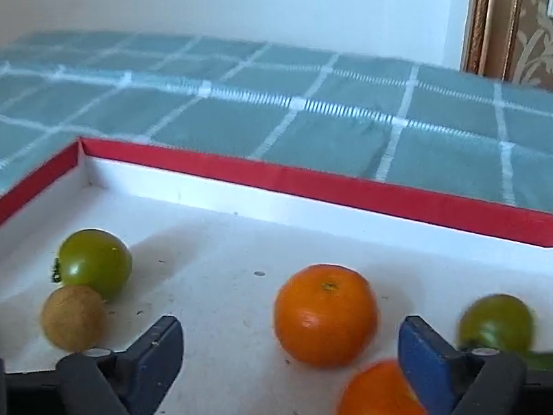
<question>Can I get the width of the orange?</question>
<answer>4.2 cm</answer>
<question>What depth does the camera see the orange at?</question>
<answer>19.2 cm</answer>
